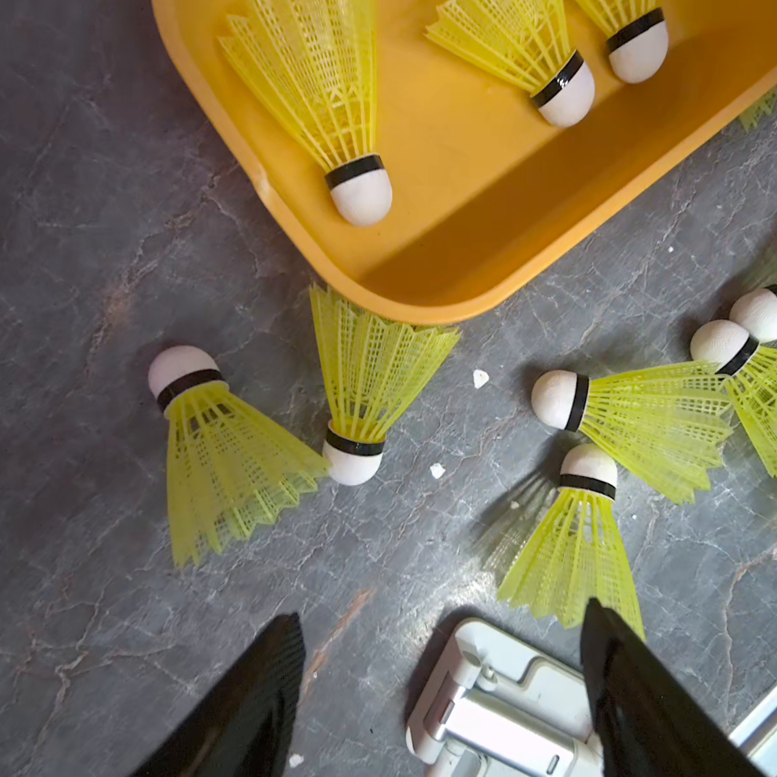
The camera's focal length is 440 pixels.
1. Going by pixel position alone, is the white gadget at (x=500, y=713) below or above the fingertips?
Below
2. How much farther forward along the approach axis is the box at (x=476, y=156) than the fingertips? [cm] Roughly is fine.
18
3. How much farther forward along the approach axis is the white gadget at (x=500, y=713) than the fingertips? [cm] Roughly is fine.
5
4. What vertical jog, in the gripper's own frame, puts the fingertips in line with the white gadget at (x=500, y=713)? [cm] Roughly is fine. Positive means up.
-13
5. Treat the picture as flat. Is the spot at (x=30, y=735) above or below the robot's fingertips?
Below
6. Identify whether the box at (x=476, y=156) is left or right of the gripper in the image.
right
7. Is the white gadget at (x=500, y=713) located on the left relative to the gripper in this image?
No
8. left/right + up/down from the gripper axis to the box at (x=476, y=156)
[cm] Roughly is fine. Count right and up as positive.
2, 9
